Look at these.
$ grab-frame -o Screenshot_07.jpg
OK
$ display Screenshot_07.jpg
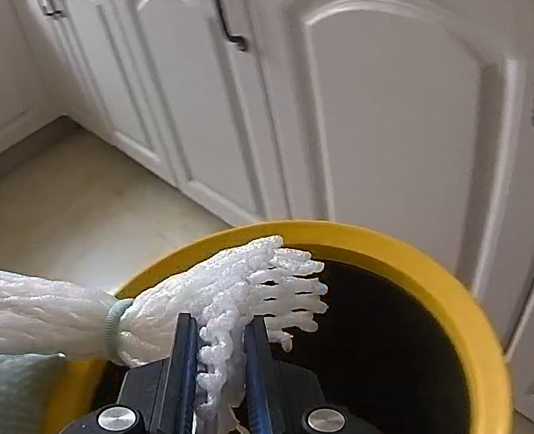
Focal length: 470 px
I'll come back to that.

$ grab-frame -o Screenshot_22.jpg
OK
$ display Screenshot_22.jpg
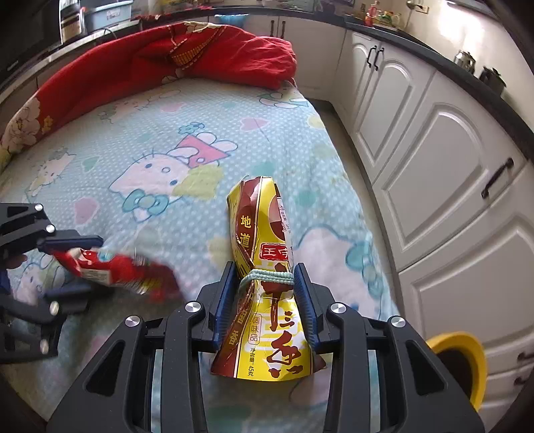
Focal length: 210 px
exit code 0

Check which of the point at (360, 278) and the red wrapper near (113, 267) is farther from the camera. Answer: point at (360, 278)
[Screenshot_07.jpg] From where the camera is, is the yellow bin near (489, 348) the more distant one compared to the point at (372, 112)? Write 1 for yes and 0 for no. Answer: 0
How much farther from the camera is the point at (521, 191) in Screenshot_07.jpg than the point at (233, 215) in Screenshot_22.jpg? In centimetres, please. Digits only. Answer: 26.3
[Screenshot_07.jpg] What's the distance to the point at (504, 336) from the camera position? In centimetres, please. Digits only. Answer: 50.9
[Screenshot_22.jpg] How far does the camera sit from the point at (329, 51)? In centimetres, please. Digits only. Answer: 90.7
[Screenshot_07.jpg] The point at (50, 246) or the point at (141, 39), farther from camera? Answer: point at (50, 246)
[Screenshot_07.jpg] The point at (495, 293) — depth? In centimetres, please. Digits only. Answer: 48.4
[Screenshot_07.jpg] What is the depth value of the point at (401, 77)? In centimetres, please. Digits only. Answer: 42.5
